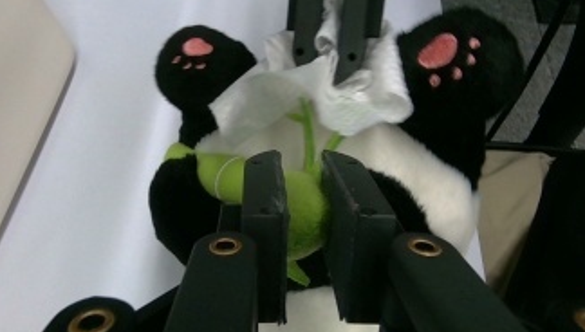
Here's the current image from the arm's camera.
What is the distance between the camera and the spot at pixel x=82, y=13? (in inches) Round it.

14 in

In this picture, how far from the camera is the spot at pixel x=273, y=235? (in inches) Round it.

3 in

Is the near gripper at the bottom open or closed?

Partly open, around the green plush

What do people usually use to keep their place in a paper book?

A bookmark

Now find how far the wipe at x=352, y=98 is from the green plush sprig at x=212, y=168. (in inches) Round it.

2 in

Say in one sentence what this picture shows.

A black-and-white plush toy with pink paw pads lies on a white surface while black gripper jaws reach in around its green plush part and a crumpled white wipe is held above it.

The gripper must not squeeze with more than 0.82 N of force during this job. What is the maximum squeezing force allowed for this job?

The maximum squeezing force allowed is 0.82 N.

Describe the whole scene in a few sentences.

A black-and-white stuffed animal with a green plush piece lies on a white surface. Black gripper jaws come in from the bottom of the view, and a second pair of black jaws at the top holds a crumpled white wipe against the toy. A grey floor shows in the upper right corner.

